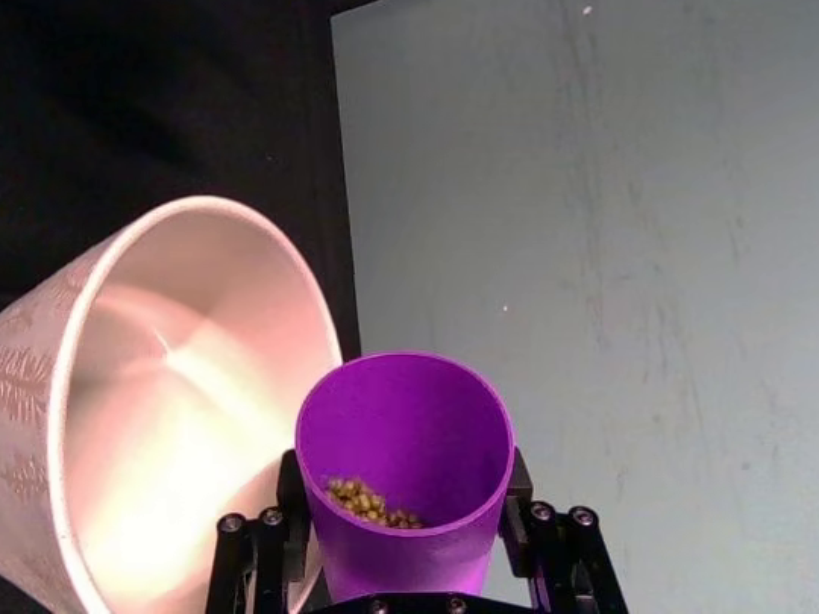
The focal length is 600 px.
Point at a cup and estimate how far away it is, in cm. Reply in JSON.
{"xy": [116, 413], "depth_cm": 22.0}
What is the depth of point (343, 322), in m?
0.405
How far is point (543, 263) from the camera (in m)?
0.674
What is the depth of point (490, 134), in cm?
71.6
